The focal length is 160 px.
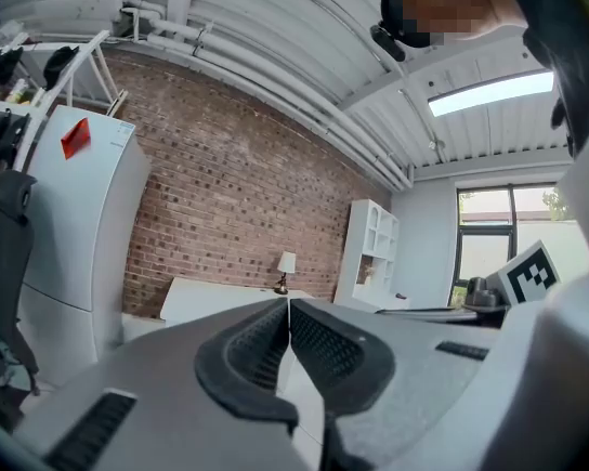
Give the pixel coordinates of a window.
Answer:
[484, 229]

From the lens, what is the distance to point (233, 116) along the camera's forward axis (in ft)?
3.855

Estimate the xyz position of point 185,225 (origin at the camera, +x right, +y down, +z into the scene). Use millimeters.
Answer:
(-815, -61, 1081)

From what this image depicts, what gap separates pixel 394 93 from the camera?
1.212m

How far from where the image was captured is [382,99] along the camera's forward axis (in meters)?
1.325

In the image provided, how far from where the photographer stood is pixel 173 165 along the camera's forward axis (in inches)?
38.42

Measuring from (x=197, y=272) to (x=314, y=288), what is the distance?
4.135ft

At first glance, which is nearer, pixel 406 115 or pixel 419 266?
pixel 406 115

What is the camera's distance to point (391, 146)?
2.095 meters

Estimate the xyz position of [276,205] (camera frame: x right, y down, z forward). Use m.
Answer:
(-0.169, -0.286, 1.508)

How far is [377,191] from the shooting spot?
256.0 cm

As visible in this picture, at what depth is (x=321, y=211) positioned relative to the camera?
72.25 inches

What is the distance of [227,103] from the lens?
112.6cm

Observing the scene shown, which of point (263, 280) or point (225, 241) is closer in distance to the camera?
point (225, 241)

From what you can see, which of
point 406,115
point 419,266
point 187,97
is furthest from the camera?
point 419,266

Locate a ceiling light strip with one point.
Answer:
[492, 94]

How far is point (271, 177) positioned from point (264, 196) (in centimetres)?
20.3

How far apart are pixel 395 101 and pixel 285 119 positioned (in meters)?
1.283

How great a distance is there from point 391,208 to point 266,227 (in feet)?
8.343
